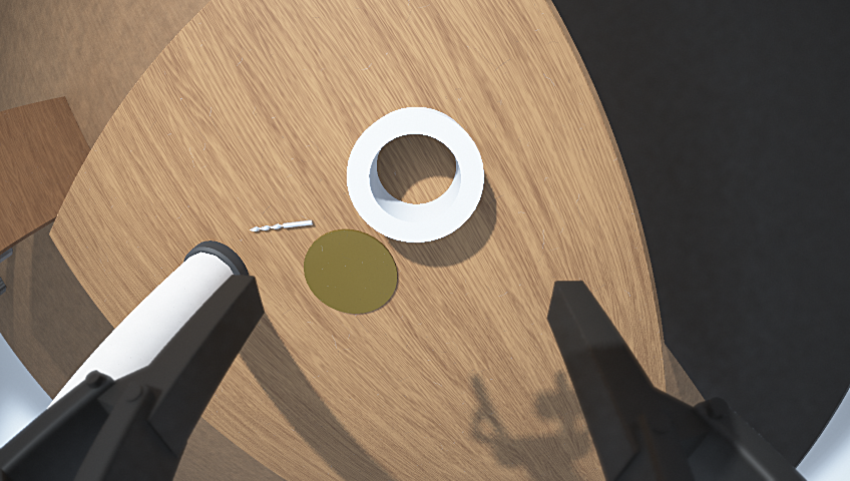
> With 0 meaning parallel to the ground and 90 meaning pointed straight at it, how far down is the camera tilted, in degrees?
65°
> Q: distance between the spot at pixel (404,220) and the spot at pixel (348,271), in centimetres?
10.8 cm
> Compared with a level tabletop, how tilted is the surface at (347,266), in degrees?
0°
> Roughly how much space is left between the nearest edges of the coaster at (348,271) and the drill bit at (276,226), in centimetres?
1.5 cm
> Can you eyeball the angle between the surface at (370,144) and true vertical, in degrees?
90°
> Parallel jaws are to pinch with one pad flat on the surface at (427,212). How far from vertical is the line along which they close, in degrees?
90°
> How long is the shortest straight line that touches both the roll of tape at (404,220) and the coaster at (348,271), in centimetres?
2.9 cm
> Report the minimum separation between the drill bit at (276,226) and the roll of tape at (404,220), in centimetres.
6.3 cm
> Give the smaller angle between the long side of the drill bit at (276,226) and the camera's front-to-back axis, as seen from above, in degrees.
84°
